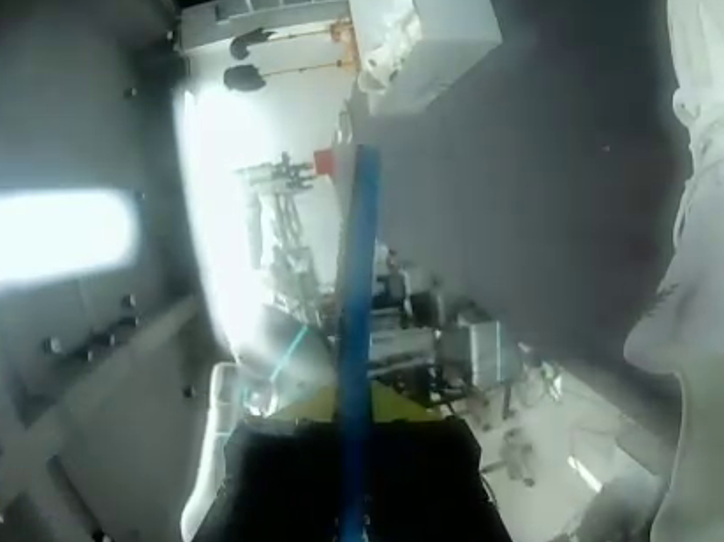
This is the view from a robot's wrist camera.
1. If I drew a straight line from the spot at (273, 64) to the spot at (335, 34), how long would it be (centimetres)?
It comes to 95.0 centimetres.
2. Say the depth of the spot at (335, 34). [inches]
I'd estimate 170.9 inches.
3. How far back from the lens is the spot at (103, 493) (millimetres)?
Somewhere near 2250 millimetres.
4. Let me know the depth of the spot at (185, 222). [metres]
Around 4.699 metres.
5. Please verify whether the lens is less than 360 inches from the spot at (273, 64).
yes
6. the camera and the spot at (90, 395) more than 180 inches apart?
no
